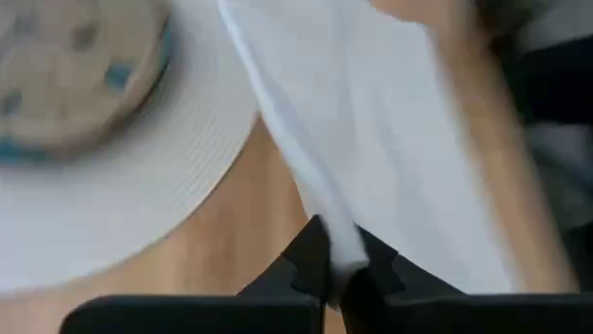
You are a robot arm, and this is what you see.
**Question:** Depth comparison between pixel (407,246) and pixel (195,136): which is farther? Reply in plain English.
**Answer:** pixel (195,136)

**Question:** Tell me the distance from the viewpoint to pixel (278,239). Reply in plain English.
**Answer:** It's about 23 cm away.

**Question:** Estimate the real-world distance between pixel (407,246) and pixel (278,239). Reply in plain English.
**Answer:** I get 9 cm.

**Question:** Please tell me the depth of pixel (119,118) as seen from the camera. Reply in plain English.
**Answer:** It's roughly 25 cm from the lens.

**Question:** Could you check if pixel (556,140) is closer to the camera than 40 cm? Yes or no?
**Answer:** Yes

